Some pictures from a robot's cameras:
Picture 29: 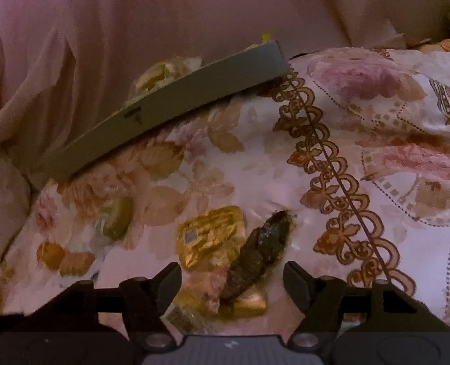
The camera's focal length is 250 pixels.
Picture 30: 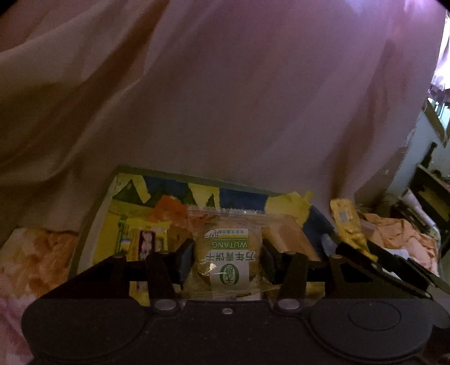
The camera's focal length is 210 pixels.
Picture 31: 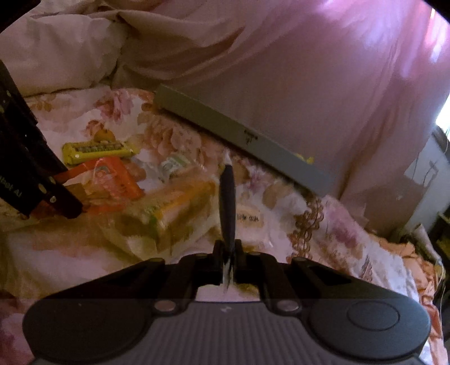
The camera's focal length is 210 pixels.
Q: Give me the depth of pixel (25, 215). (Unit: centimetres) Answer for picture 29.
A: Approximately 41 centimeters
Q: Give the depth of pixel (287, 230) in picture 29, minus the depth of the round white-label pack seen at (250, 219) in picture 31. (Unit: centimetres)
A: -13 centimeters
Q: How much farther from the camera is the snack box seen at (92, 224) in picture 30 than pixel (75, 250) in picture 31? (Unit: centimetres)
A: 5 centimeters
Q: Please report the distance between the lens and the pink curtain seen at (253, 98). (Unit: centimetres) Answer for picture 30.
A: Approximately 33 centimeters
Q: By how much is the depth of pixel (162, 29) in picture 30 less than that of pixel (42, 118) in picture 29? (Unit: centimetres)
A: 25 centimeters
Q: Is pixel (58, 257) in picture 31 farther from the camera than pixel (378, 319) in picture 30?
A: Yes
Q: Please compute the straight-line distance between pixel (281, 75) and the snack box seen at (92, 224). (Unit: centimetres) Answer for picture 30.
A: Approximately 36 centimeters
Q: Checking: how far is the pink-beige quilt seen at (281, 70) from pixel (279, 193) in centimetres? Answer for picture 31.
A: Approximately 42 centimeters
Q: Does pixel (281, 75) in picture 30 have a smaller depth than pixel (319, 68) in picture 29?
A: No
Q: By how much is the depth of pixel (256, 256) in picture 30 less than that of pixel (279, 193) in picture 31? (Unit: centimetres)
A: 20 centimeters
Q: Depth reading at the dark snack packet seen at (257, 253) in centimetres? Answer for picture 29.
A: Approximately 15 centimeters
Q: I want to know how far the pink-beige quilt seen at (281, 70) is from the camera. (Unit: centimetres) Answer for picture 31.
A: Approximately 52 centimeters
